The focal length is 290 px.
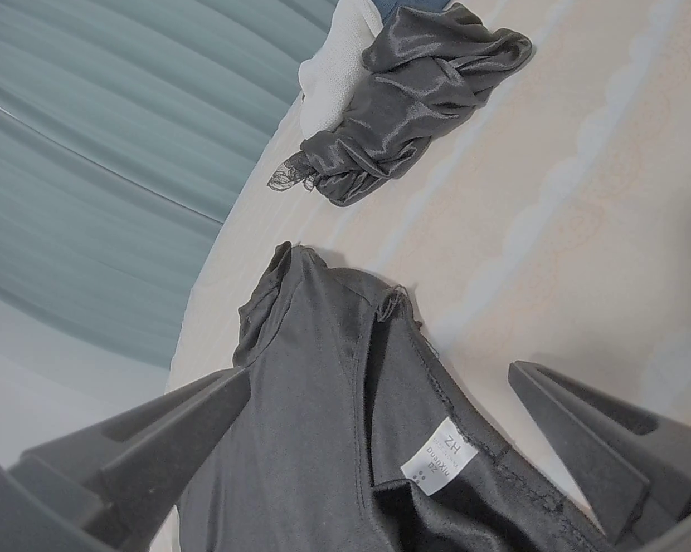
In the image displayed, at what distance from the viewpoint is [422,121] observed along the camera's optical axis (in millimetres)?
173

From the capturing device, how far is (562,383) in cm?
6.9

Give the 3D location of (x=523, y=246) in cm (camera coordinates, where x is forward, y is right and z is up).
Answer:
(11.2, 7.7, 1.1)

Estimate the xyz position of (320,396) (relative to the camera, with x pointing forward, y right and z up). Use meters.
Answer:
(0.195, -0.018, -0.083)

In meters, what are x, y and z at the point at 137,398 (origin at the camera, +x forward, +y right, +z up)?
(2.085, -1.719, -1.061)

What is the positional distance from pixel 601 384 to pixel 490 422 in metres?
0.045

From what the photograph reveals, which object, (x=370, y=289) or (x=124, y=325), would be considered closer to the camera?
(x=370, y=289)

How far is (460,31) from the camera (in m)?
0.137

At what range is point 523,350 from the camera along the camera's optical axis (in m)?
0.100

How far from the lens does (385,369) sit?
0.510ft

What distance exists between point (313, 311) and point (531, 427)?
17.4cm

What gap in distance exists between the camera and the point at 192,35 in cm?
100.9

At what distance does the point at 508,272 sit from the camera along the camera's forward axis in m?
0.116

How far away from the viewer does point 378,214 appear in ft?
0.720

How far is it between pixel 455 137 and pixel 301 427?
0.753ft

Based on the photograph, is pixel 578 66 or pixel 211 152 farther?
pixel 211 152

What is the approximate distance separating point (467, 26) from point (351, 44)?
0.126 m

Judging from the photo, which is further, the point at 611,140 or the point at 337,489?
the point at 337,489

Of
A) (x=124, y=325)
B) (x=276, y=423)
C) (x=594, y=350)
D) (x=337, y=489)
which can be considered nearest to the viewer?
(x=594, y=350)

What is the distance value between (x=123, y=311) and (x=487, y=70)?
8.379 ft

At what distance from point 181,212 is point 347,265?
5.575 feet

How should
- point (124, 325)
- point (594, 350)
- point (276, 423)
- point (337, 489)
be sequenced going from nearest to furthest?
point (594, 350) < point (337, 489) < point (276, 423) < point (124, 325)

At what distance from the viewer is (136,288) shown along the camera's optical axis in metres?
1.835
